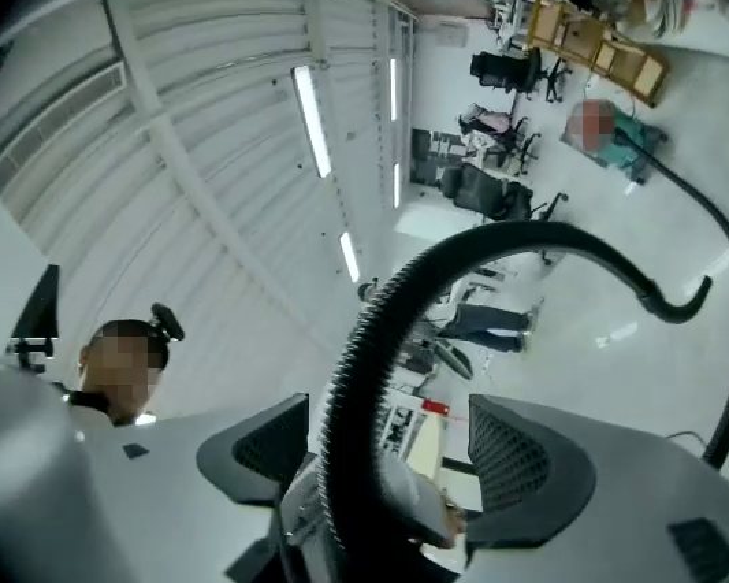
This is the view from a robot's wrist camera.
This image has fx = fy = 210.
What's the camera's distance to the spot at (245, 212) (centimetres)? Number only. 198.2
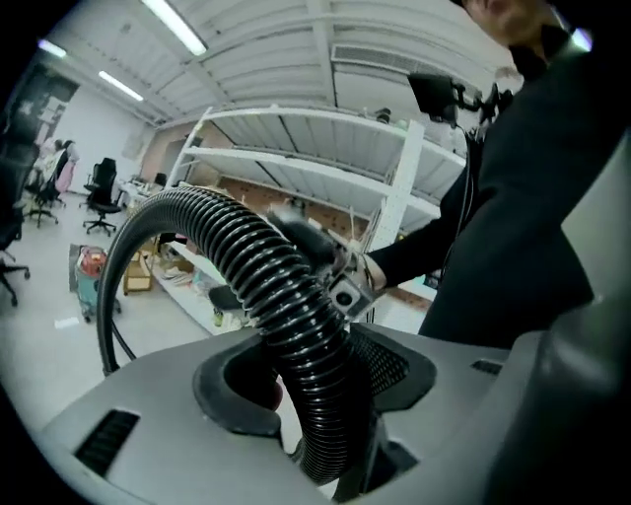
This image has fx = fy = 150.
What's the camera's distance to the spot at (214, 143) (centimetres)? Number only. 180.9
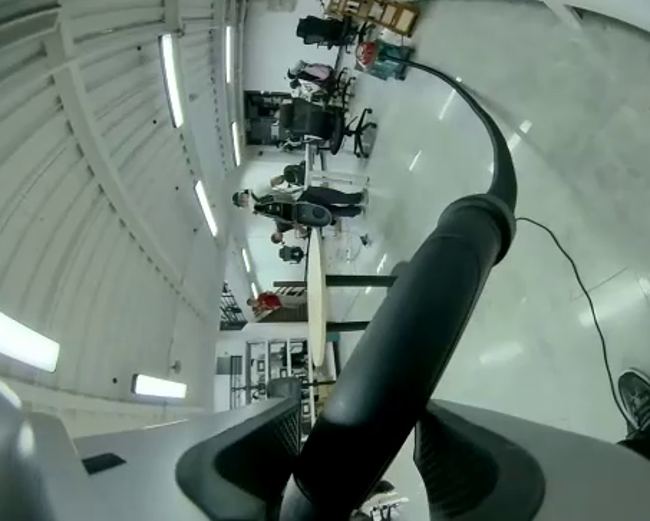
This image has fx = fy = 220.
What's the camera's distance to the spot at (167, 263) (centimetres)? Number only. 288.8
